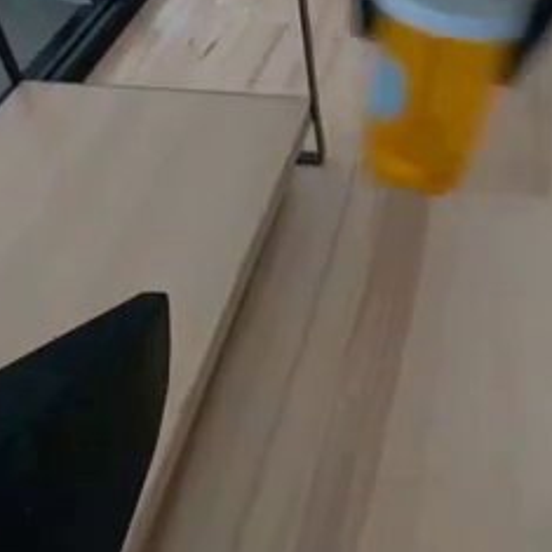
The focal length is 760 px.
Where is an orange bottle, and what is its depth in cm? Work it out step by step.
Position in the image: (449, 1)
Edge pixels: (376, 58), (495, 88)
Span in pixels = sqrt((495 - 376)^2 + (88 - 58)^2) = 123 px
Actual span ≈ 3.8 cm
Depth = focal length * actual span / span in pixels = 760 * 3.8 / 123 = 23.5 cm
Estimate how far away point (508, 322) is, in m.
0.378
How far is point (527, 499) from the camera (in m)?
0.314
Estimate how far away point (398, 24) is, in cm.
22.0
